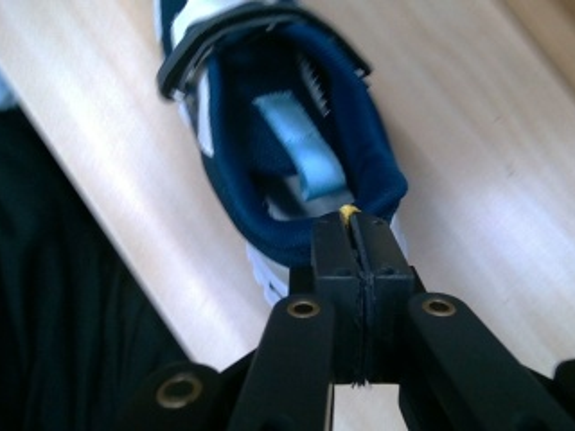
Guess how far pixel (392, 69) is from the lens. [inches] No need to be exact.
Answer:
Around 9 in
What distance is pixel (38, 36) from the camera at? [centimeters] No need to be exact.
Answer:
Around 25 cm
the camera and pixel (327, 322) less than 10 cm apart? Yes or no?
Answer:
Yes
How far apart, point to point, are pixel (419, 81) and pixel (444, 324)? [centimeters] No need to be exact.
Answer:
Around 21 cm
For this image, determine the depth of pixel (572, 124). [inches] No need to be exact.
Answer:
Around 9 in
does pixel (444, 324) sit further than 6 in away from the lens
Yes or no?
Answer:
No
